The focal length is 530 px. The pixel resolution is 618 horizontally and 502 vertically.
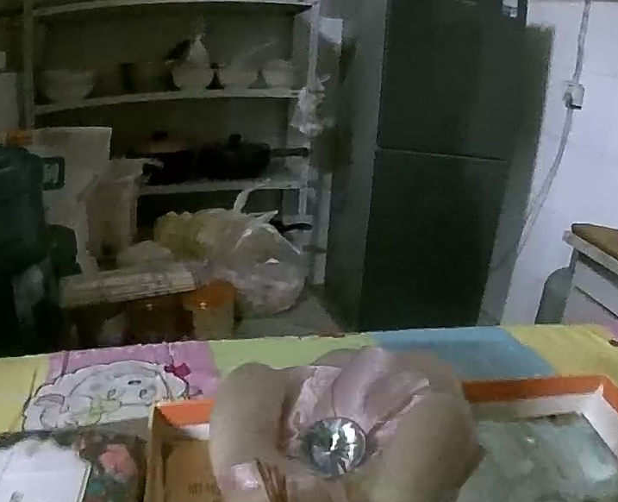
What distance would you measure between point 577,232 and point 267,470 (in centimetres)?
120.6

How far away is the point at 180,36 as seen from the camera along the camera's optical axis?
1.89m

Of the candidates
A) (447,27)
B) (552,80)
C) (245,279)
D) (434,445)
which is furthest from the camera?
(552,80)

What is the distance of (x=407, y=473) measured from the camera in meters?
0.10

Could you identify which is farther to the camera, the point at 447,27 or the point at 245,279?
the point at 447,27

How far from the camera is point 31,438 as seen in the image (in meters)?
0.20

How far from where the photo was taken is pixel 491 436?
25.5cm

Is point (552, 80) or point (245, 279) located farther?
point (552, 80)

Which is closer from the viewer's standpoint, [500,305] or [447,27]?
[447,27]

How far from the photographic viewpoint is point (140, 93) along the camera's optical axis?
1786 mm

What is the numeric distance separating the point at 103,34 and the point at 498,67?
4.761 ft

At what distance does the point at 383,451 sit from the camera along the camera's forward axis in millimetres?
104

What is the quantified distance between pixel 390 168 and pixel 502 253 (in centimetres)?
69.3

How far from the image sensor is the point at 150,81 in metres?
1.82

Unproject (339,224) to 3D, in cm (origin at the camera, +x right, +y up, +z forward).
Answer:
(12.0, 10.7, 212.4)

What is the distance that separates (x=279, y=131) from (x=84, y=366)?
185.3cm

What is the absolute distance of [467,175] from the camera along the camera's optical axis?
1984mm

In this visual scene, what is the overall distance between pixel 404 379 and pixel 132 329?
2.864 feet

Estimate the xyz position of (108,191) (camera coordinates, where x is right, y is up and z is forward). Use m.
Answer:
(-0.495, 0.169, 1.262)

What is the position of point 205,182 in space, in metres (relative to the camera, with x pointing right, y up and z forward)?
(-0.363, 0.253, 1.863)

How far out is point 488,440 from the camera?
0.25 meters

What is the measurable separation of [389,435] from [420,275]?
6.636 feet

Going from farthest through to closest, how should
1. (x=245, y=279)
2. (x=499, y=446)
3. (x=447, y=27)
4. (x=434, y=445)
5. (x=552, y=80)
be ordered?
(x=552, y=80) → (x=447, y=27) → (x=245, y=279) → (x=499, y=446) → (x=434, y=445)
